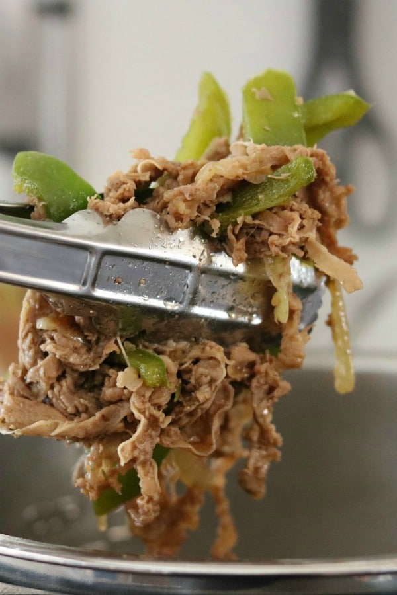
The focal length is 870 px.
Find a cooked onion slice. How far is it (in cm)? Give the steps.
Location: (341, 340)
Edge pixels: (333, 279), (346, 391)
Span in the image = sqrt((346 - 333)**2 + (391 - 279)**2) = 113 px
True span ~ 4.5 cm
Distance from the camera = focal length * true span / span in the image = 870 * 4.5 / 113 = 34.6 cm
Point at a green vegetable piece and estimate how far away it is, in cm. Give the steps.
Location: (268, 191)
Edge pixels: (207, 228), (313, 164)
Span in the image = sqrt((313 - 207)**2 + (228 - 164)**2) = 124 px
True span ~ 4.2 cm
Distance from the camera = focal length * true span / span in the image = 870 * 4.2 / 124 = 29.5 cm
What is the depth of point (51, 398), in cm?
30.7
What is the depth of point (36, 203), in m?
0.299
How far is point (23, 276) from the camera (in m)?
0.272
